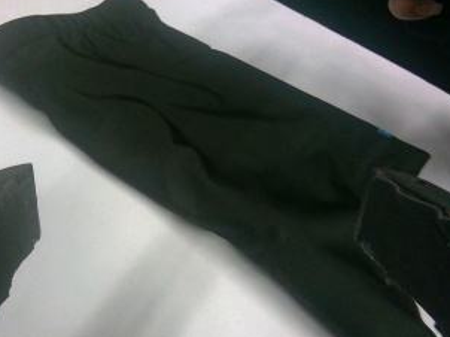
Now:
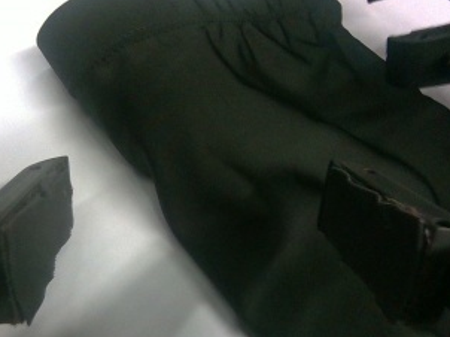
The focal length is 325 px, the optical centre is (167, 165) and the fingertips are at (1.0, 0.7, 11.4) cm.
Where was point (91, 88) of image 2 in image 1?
[5, 72]
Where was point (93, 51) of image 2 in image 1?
[2, 54]
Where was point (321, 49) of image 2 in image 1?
[144, 36]
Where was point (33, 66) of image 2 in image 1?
out of view
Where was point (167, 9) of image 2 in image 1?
[35, 30]
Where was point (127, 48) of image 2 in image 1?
[17, 51]
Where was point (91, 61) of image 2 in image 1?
[2, 59]
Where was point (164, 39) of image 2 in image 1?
[35, 44]
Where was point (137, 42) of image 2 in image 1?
[22, 47]
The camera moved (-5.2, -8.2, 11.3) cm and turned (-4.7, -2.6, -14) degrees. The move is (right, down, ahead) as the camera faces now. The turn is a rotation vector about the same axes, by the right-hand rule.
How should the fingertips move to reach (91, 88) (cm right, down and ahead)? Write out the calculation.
Match in image 1: (5, 72)
Lens distortion: small
With the camera's turn undone = (5, 72) rotated by (4.7, 2.6, 14) degrees = (49, 9)
Shift in y = 9 - 88 = -79 px
Pixels from centre = 9 - 165 = -156 px
Depth = (focal length × move down - pixels from centre × move ahead) / shift = (325 × (-8.2) - (-156) × 11.3) / (-79) = (-2665 - (-1762.8)) / (-79) = -902.2 / (-79) = 11.4 cm
Right of the camera = (x - centre x) × depth / focal length = (91 - 167) × 11.4 / 325 = -2.7 cm
Down from the camera = (y - centre y) × depth / focal length = (88 - 165) × 11.4 / 325 = -2.7 cm
Offset = (right, down, depth) - fingertips = (-2.7, -2.7, 11.4) - (1.0, 0.7, 11.4) = (-3.7, -3.4, 0.0) cm
If I closed now, would that point be between the fingertips? no
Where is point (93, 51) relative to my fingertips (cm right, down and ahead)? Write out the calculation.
Match in image 1: (2, 54)
Lens distortion: small
With the camera's turn undone = (2, 54) rotated by (4.7, 2.6, 14) degrees = (50, -10)
Shift in y = -10 - 51 = -61 px
Pixels from centre = -10 - 165 = -175 px
Depth = (focal length × move down - pixels from centre × move ahead) / shift = (325 × (-8.2) - (-175) × 11.3) / (-61) = (-2665 - (-1977.5)) / (-61) = -687.5 / (-61) = 11.3 cm
Right of the camera = (x - centre x) × depth / focal length = (93 - 167) × 11.3 / 325 = -2.6 cm
Down from the camera = (y - centre y) × depth / focal length = (51 - 165) × 11.3 / 325 = -4.0 cm
Offset = (right, down, depth) - fingertips = (-2.6, -4.0, 11.3) - (1.0, 0.7, 11.4) = (-3.6, -4.7, -0.1) cm
If I closed now, would that point be between the fingertips? no
